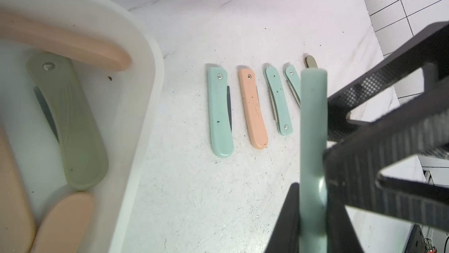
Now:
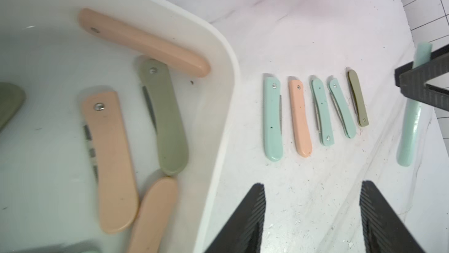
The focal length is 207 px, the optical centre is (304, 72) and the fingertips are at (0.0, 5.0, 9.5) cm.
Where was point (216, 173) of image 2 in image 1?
[130, 190]
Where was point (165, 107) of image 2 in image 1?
[70, 110]
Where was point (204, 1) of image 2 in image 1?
out of view
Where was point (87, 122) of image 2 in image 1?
out of view
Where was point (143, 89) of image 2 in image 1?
[35, 91]
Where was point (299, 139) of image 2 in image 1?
[252, 131]
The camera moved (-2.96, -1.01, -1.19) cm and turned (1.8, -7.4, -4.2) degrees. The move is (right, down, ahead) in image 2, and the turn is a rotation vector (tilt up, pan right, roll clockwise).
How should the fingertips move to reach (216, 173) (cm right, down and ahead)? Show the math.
Same point in image 1: (130, 190)
Lens distortion: small
Without the rotation = (130, 190) rotated by (-1.8, 7.4, 4.2) degrees = (162, 176)
Disparity in x = 162 - 216 = -54 px
Pixels from centre = 162 - 304 = -142 px
Depth = (focal length * move right - pixels from centre * move ahead) / disparity = (207 * (-2.96) - (-142) * (-1.19)) / (-54) = (-612.72 - 168.98) / (-54) = -781.7 / (-54) = 14.5 cm
Right of the camera ~ -6.2 cm
Down from the camera ~ 6.6 cm
Offset = (right, down, depth) - fingertips = (-6.2, 6.6, 14.5) - (0.0, 5.0, 9.5) = (-6.2, 1.6, 5.0) cm
Between the fingers? no
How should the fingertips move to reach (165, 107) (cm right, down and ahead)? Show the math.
Same point in image 1: (70, 110)
Lens distortion: small
Without the rotation = (70, 110) rotated by (-1.8, 7.4, 4.2) degrees = (121, 97)
Disparity in x = 121 - 165 = -44 px
Pixels from centre = 121 - 304 = -183 px
Depth = (focal length * move right - pixels from centre * move ahead) / disparity = (207 * (-2.96) - (-183) * (-1.19)) / (-44) = (-612.72 - 217.77) / (-44) = -830.49 / (-44) = 18.9 cm
Right of the camera ~ -12.7 cm
Down from the camera ~ 3.0 cm
Offset = (right, down, depth) - fingertips = (-12.7, 3.0, 18.9) - (0.0, 5.0, 9.5) = (-12.7, -2.0, 9.4) cm
Between the fingers? no
